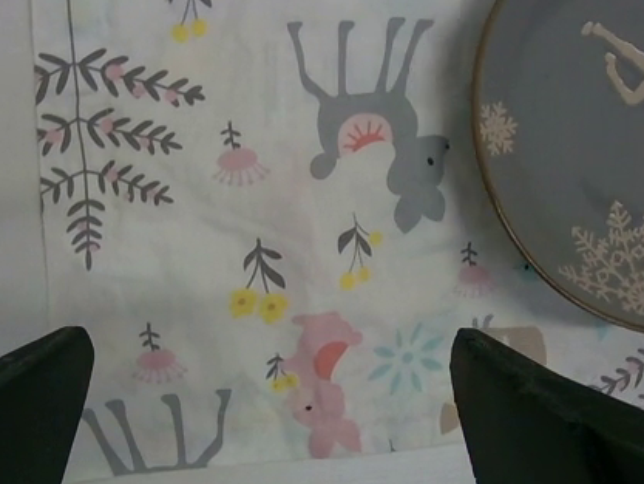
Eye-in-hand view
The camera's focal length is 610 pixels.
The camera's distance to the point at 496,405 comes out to 117 millimeters.
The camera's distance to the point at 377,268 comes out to 298 millimeters.
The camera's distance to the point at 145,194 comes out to 269 millimeters.
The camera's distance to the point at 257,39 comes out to 278 millimeters.
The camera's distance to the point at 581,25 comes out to 315 millimeters.
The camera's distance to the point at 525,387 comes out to 103 millimeters.
